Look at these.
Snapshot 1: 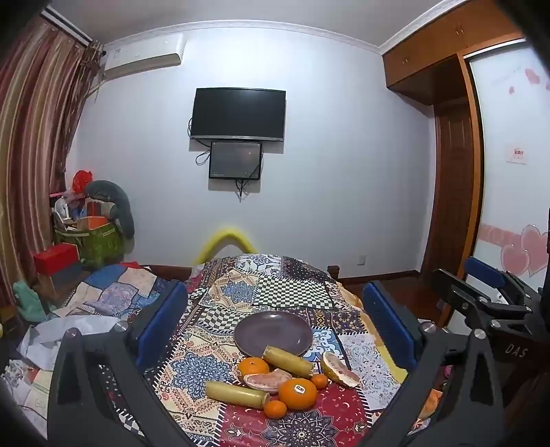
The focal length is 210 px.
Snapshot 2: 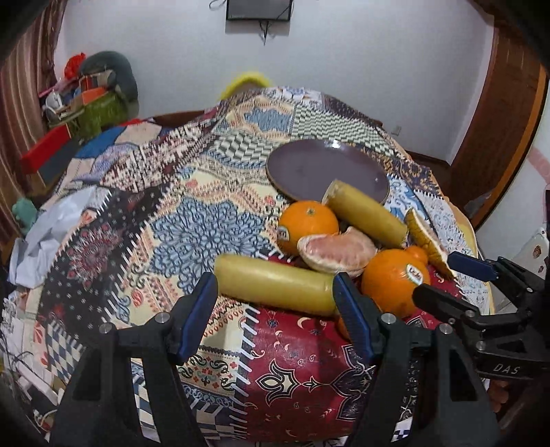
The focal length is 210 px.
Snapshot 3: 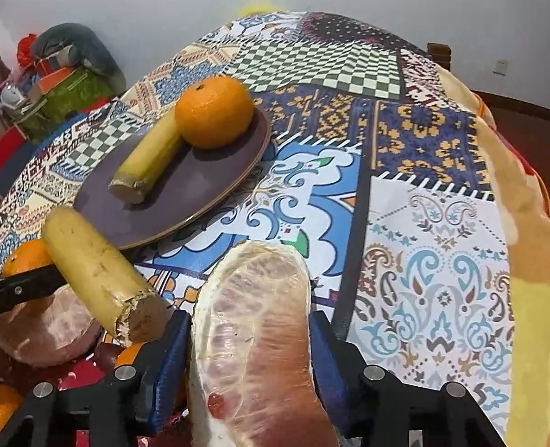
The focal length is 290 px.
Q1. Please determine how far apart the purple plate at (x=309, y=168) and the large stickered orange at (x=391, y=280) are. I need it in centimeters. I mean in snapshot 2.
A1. 22.1

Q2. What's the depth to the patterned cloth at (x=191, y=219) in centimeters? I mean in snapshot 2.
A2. 21.9

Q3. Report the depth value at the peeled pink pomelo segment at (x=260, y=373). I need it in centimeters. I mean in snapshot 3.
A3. 9.6

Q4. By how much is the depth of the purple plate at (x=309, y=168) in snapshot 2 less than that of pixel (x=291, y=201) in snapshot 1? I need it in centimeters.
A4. 139.6

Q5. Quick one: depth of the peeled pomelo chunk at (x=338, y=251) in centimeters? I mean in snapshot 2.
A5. 17.8

